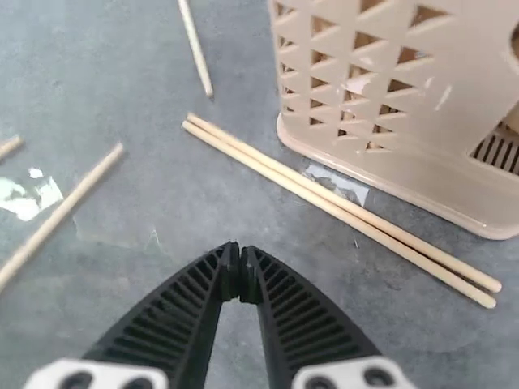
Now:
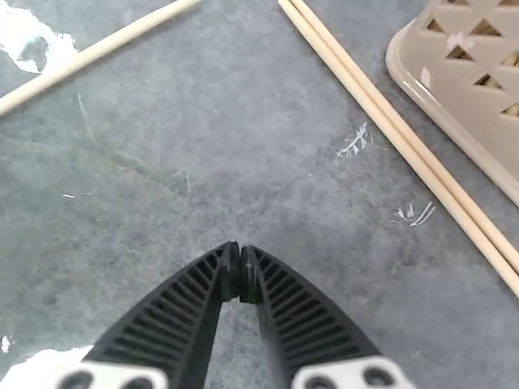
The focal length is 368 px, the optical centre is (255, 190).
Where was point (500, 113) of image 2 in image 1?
[366, 149]
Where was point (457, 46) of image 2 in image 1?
[310, 117]
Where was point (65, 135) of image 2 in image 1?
[53, 291]
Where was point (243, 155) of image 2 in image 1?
[192, 253]
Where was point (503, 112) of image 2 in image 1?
[367, 148]
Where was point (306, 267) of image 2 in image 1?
hidden
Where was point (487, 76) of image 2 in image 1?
[340, 129]
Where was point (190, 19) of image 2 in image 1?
[122, 165]
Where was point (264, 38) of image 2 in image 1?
[181, 156]
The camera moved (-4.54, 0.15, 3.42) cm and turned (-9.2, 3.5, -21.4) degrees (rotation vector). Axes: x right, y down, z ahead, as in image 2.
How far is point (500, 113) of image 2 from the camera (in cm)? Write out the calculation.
Match in image 1: (366, 149)
Lens distortion: small
Without the rotation = (366, 149) rotated by (9.2, -3.5, 21.4) degrees = (363, 130)
Disparity in x = 363 − 500 = -137 px
Pixels from centre = 363 − 255 = 108 px
Depth = (focal length × move right − pixels from centre × move ahead) / disparity = (368 × (-4.54) − 108 × 3.42) / (-137) = (-1670.72 − 369.36) / (-137) = -2040.08 / (-137) = 14.9 cm
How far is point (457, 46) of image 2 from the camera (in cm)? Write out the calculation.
Match in image 1: (310, 117)
Lens distortion: small
Without the rotation = (310, 117) rotated by (9.2, -3.5, 21.4) degrees = (324, 78)
Disparity in x = 324 − 457 = -133 px
Pixels from centre = 324 − 255 = 69 px
Depth = (focal length × move right − pixels from centre × move ahead) / disparity = (368 × (-4.54) − 69 × 3.42) / (-133) = (-1670.72 − 235.98) / (-133) = -1906.7 / (-133) = 14.3 cm
